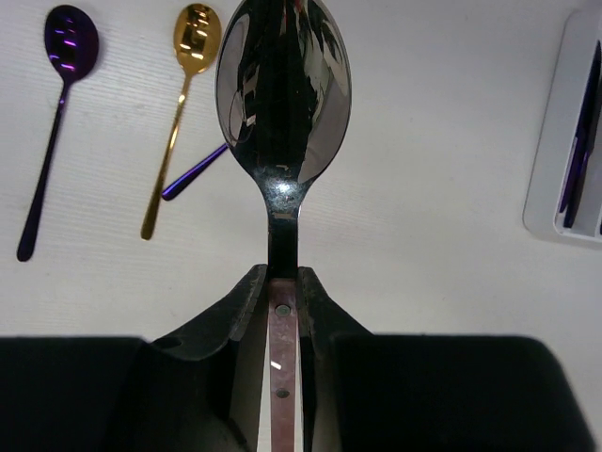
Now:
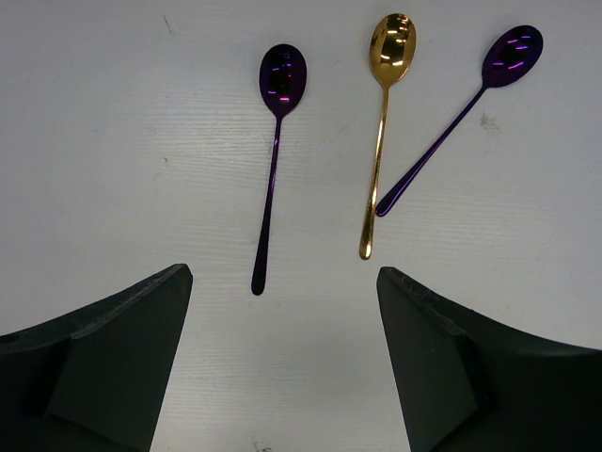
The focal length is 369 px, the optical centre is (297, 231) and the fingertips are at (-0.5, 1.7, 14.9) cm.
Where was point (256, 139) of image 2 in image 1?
[38, 100]
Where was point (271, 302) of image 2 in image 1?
[38, 270]
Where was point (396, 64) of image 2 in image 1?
[195, 56]
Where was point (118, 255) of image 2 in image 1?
out of view
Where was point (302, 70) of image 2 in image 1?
[93, 39]
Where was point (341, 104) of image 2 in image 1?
[140, 84]
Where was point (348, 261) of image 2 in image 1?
[129, 239]
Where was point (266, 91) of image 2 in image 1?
[50, 53]
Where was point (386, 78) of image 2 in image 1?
[188, 67]
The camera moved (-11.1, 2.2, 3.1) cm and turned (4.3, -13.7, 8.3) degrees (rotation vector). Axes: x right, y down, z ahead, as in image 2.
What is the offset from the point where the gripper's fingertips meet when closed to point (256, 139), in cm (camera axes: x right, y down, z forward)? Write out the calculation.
Same point in image 1: (38, 100)
Lens distortion: small
Without the rotation = (38, 100) rotated by (-4.3, 13.7, -8.3) degrees = (144, 172)
Disparity in x = 144 − 256 = -112 px
Pixels from centre = 144 − 297 = -153 px
Depth = (focal length × move right − pixels from centre × move ahead) / disparity = (369 × (-11.1) − (-153) × 3.1) / (-112) = (-4095.9 − (-474.3)) / (-112) = -3621.6 / (-112) = 32.3 cm
Right of the camera = (x − centre x) × depth / focal length = (256 − 297) × 32.3 / 369 = -3.6 cm
Down from the camera = (y − centre y) × depth / focal length = (139 − 231) × 32.3 / 369 = -8.1 cm
From the fingertips = (right, down, depth) − fingertips = (-3.6, -8.1, 32.3) − (-0.5, 1.7, 14.9) = (-3.1, -9.8, 17.4) cm
Between the fingers? no
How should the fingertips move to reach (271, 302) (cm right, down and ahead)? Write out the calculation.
Same point in image 1: (38, 270)
Lens distortion: small
Without the rotation = (38, 270) rotated by (-4.3, 13.7, -8.3) degrees = (159, 319)
Disparity in x = 159 − 271 = -112 px
Pixels from centre = 159 − 297 = -138 px
Depth = (focal length × move right − pixels from centre × move ahead) / disparity = (369 × (-11.1) − (-138) × 3.1) / (-112) = (-4095.9 − (-427.8)) / (-112) = -3668.1 / (-112) = 32.8 cm
Right of the camera = (x − centre x) × depth / focal length = (271 − 297) × 32.8 / 369 = -2.3 cm
Down from the camera = (y − centre y) × depth / focal length = (302 − 231) × 32.8 / 369 = 6.3 cm
From the fingertips = (right, down, depth) − fingertips = (-2.3, 6.3, 32.8) − (-0.5, 1.7, 14.9) = (-1.8, 4.6, 17.9) cm
Between the fingers? no
